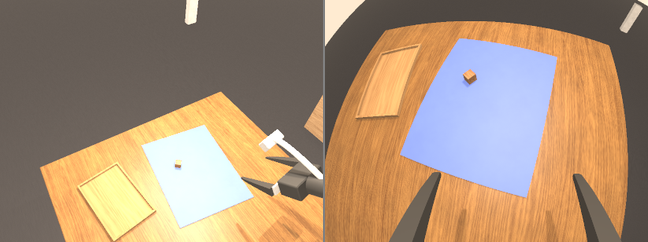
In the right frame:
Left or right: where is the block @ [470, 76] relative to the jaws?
left
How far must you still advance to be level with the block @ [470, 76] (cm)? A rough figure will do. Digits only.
28
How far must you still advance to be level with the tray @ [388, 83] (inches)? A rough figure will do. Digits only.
12
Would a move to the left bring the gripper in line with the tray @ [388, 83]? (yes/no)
yes
